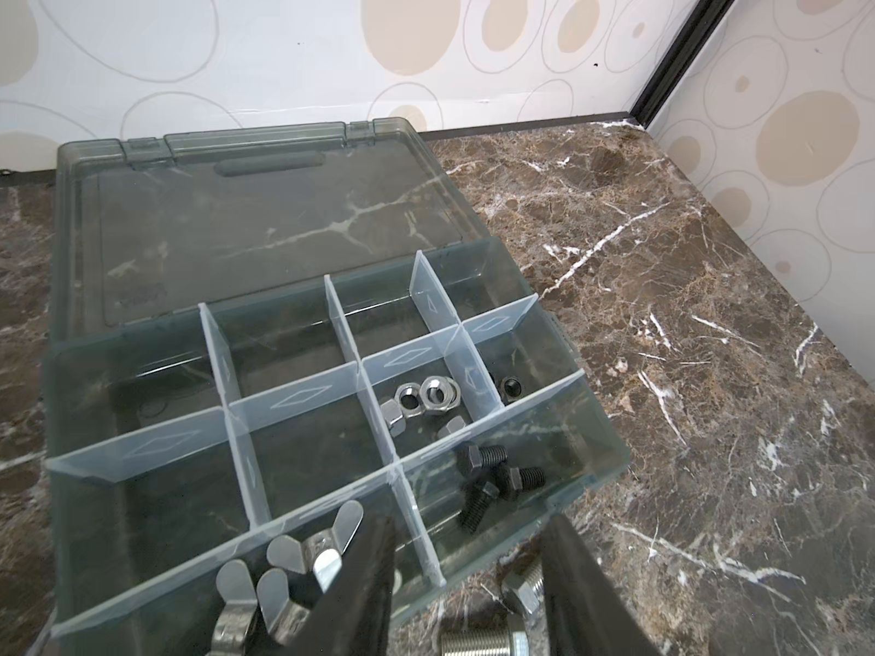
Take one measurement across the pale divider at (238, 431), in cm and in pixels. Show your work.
Real size ≈ 12.3 cm
Edges: (211, 313), (260, 524)
Size in pixels = √((260 − 211)² + (524 − 313)²) = 217 px
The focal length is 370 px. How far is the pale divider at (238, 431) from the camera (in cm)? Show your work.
Distance = focal length × real size ÷ size in pixels = 370 × 12.3 ÷ 217 = 21.0 cm
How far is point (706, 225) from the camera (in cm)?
49.9
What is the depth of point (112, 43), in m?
0.28
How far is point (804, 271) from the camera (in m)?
0.52
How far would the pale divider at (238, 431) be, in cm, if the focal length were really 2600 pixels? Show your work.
Distance = focal length × real size ÷ size in pixels = 2600 × 12.3 ÷ 217 = 147.4 cm
